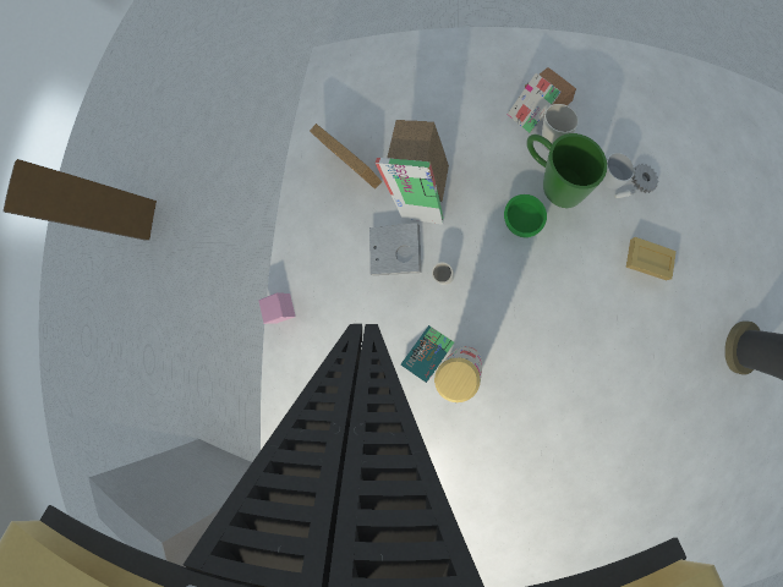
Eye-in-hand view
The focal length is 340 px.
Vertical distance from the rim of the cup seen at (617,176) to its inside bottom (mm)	41
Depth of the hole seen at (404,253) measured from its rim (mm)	6
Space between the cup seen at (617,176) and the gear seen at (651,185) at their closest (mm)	13
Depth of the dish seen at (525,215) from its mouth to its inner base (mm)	21
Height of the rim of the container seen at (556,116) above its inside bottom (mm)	69
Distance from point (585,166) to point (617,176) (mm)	76
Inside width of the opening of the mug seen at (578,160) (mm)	72
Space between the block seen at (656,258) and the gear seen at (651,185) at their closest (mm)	84
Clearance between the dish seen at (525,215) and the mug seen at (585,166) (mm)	19
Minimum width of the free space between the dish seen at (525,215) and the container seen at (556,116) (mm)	93
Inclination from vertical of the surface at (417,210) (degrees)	11
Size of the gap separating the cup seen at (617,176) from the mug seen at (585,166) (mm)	27
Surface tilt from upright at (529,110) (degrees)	51
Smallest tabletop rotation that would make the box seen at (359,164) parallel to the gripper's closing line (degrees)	45
